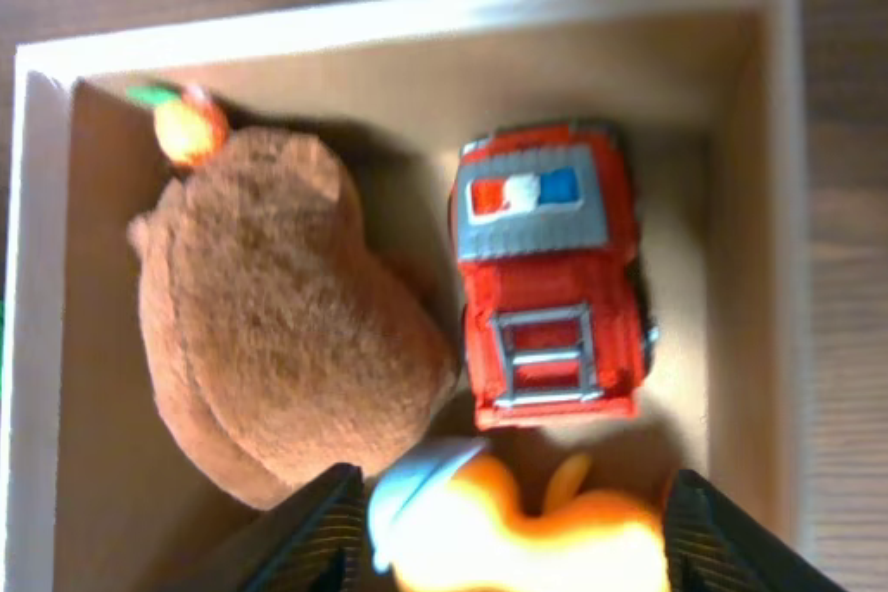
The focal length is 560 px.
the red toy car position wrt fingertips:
Right: 10 mm, then up: 27 mm, then forward: 75 mm.
